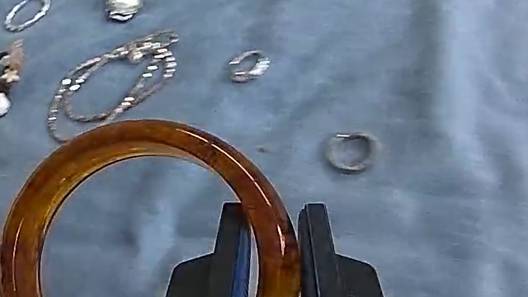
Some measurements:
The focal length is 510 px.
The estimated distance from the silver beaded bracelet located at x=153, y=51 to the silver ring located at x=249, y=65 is 7 centimeters.
